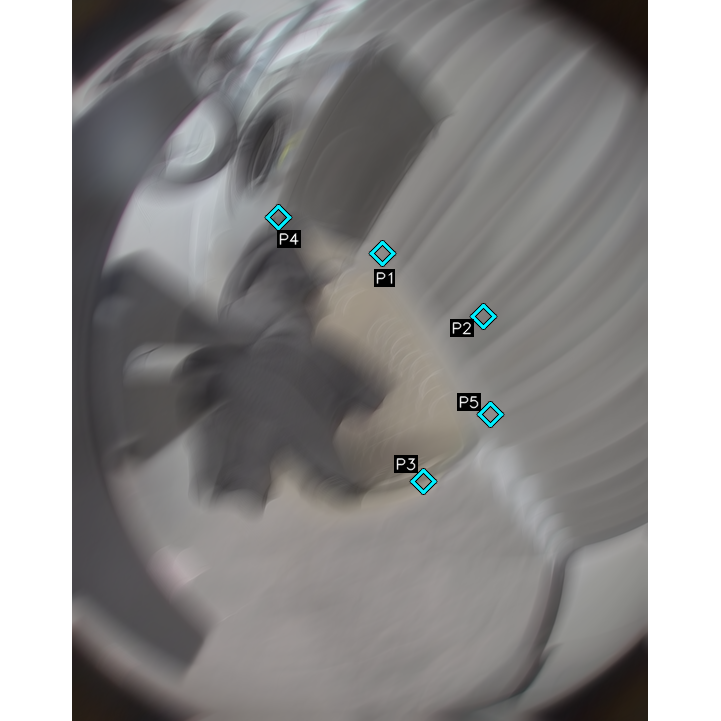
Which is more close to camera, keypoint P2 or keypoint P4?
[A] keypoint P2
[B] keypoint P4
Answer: B
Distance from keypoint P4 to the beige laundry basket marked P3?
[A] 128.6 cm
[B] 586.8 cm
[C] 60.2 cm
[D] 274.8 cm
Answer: C
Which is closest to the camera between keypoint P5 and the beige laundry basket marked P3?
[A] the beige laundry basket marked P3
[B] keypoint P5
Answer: A
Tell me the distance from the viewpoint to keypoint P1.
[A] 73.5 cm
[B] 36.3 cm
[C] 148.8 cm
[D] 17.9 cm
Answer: A
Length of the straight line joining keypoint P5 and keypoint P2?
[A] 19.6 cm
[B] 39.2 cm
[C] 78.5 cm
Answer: B
